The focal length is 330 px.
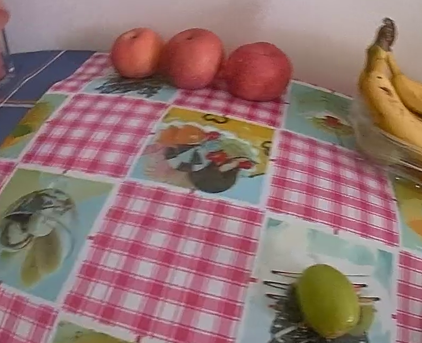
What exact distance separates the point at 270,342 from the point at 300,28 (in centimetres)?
38.0

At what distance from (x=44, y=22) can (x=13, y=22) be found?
72mm

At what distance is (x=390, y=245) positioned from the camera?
0.249m

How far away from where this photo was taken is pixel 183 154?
0.306 metres

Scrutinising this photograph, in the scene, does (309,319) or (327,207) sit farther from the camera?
(327,207)

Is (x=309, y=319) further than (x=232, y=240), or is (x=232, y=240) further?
(x=232, y=240)

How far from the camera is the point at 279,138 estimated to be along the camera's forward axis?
1.105 feet

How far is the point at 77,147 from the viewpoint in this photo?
31.0 cm

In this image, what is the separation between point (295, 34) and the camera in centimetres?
40.8

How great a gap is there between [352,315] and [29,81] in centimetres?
49.7

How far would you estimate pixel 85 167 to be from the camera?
29.2 cm

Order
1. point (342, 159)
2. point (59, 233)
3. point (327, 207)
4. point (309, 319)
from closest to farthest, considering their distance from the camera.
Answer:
point (309, 319), point (59, 233), point (327, 207), point (342, 159)

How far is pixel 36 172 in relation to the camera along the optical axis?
28.9 cm

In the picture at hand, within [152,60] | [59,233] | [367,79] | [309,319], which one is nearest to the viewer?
[309,319]

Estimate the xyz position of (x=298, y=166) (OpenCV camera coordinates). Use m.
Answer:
(0.082, -0.007, 0.306)

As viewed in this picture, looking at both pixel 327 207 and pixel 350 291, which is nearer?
pixel 350 291

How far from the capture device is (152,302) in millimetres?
207

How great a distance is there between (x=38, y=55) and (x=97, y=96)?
23.3 centimetres

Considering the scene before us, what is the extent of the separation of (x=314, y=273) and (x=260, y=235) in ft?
0.199

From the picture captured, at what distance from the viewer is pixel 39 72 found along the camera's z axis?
0.444 metres

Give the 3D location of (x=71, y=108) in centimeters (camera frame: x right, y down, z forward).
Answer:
(-16.0, -8.4, 36.1)

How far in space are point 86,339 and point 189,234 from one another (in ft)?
0.362

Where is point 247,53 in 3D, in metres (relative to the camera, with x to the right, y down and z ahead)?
(0.040, -0.139, 0.361)
